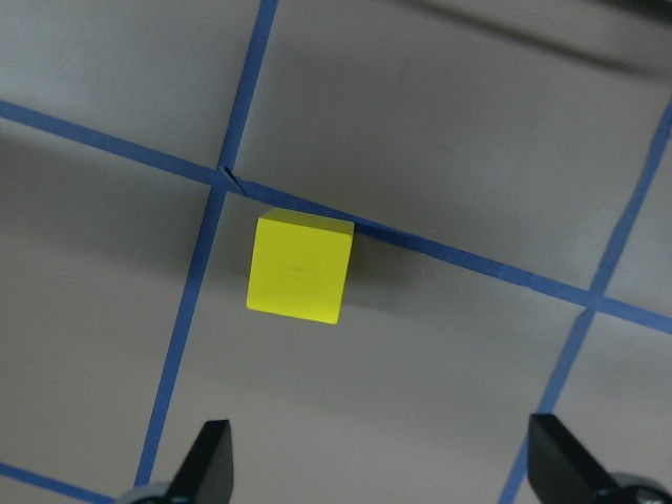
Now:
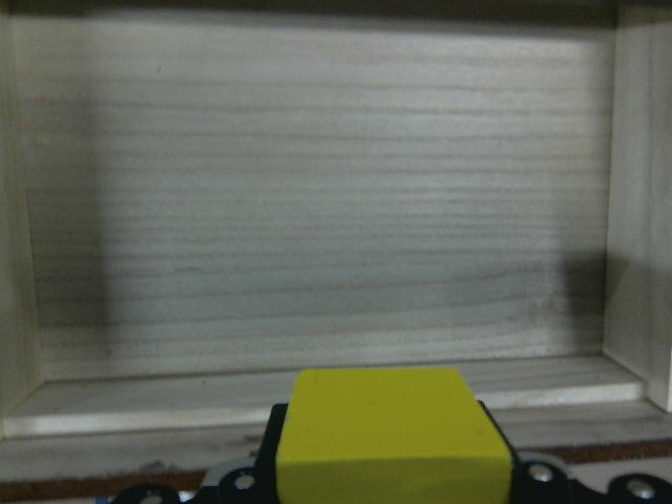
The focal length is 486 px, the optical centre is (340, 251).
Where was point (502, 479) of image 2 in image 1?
on the gripper
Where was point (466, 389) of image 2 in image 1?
moved
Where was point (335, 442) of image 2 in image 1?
moved
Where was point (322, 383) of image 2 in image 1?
moved
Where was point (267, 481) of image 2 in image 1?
on the gripper
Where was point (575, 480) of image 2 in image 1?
on the gripper
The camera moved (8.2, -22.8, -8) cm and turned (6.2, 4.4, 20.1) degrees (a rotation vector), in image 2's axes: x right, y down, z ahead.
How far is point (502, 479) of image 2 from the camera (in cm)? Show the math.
In image 1: it moves with the camera, so can't triangulate
Depth ≈ 10.6 cm
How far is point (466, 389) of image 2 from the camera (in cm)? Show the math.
In image 1: it moved, so can't triangulate
Depth ≈ 13.0 cm
